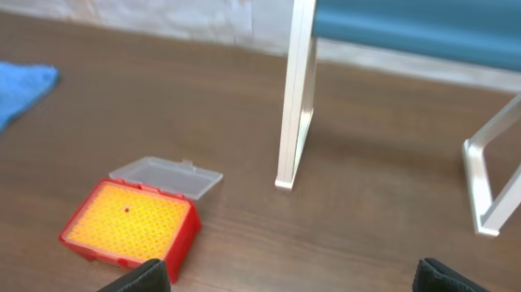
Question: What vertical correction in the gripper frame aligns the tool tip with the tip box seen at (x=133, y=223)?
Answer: down 14.4 cm

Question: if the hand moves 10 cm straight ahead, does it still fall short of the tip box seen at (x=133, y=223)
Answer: yes

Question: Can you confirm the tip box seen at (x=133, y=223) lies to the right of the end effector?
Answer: no

